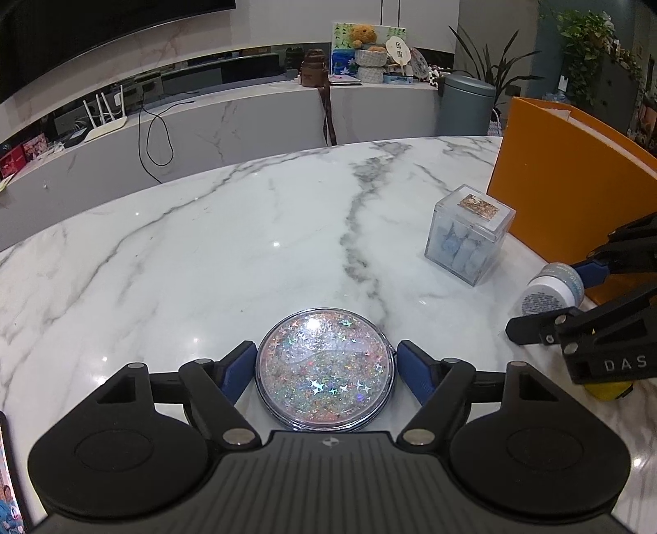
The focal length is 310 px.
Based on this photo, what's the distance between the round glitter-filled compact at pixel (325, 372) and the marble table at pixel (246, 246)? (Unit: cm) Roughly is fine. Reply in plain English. About 13 cm.
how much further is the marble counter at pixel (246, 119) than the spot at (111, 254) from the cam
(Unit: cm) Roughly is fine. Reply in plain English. It's 83 cm deeper.
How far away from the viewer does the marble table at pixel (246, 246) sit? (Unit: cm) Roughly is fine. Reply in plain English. Looks like 23 cm.
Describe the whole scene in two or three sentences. A black gripper with blue pads holds a round, clear-lidded object filled with sparkly glitter over a white marble table. A clear plastic box, a small white bottle and a large orange box are also on the table, with a second black gripper at the right. Behind them, a curved ledge holds a white router, a teddy bear and other items, with green plants further back.
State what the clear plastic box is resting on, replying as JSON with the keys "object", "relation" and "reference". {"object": "clear plastic box", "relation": "on", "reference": "white marble table"}
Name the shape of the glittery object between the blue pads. Round, like a disc
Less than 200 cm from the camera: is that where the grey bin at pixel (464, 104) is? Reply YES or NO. YES
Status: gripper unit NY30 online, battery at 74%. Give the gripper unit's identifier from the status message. NY30
